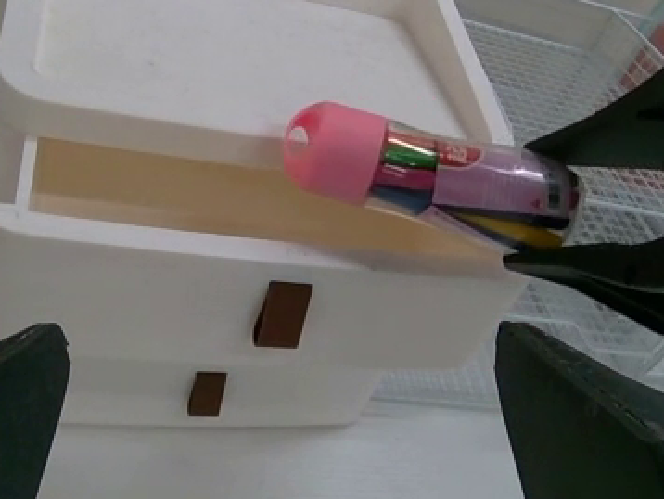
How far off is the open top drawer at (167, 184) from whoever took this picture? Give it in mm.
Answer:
367 mm
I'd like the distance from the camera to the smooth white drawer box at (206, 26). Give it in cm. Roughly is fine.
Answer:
42 cm
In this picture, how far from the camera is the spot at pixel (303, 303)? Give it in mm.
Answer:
329 mm
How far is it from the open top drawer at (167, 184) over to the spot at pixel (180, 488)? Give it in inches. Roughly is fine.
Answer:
9 in
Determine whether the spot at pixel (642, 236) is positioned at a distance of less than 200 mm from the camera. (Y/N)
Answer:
N
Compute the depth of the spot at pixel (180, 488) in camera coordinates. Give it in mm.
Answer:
473 mm
